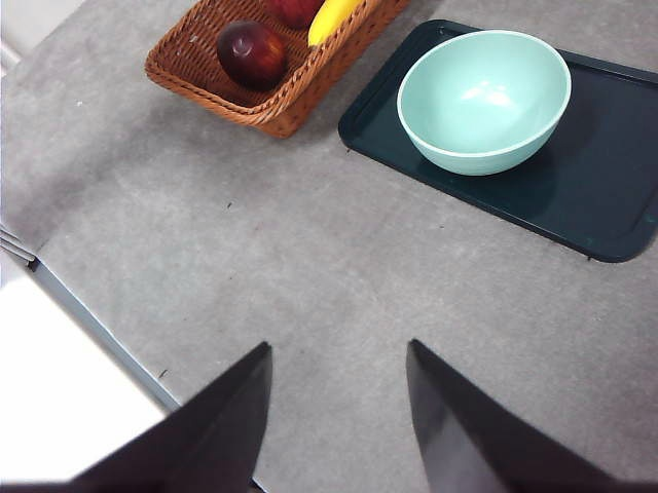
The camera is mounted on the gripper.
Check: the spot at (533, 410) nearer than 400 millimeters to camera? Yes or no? yes
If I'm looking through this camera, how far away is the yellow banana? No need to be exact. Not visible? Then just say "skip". About 433 millimeters from the camera.
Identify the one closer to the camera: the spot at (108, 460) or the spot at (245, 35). Closer: the spot at (108, 460)
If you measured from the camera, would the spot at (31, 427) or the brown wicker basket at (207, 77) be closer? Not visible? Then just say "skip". The spot at (31, 427) sits closer.
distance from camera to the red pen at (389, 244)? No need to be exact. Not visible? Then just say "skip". skip
